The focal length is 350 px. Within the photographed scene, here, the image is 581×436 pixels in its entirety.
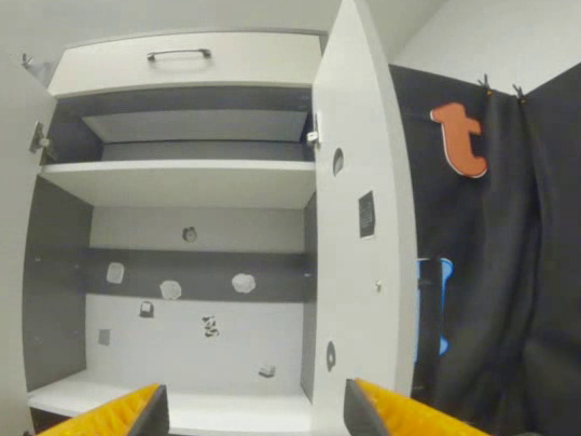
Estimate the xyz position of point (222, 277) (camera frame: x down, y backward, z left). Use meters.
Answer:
(0.145, -0.722, 0.145)

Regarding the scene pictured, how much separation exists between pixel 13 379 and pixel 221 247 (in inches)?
20.36

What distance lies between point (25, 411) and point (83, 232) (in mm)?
451

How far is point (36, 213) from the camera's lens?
1.552 feet

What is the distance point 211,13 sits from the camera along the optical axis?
1.723 m

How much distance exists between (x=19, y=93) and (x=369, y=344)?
60.1 cm

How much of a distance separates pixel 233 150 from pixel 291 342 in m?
0.507

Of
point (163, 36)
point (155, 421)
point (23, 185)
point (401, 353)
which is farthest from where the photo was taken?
point (163, 36)

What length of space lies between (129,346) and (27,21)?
2.065 m

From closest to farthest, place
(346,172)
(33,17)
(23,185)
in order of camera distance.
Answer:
(346,172) < (23,185) < (33,17)

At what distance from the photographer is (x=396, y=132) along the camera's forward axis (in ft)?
0.844

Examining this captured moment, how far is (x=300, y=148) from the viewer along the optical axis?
2.582 feet

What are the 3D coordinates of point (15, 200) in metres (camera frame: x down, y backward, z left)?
(-0.041, -0.405, 0.414)

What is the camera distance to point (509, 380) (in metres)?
0.830

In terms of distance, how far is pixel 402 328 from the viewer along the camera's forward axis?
21.6 cm

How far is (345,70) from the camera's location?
35.6cm

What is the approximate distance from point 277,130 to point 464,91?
2.521 ft

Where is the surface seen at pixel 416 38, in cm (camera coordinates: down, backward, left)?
(-145.4, -204.2, -93.0)

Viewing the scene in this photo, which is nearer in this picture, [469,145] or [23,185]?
[23,185]

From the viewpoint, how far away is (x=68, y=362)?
0.548m

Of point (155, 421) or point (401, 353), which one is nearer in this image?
point (155, 421)

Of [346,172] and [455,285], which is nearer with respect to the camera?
[346,172]

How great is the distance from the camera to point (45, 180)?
0.503 meters
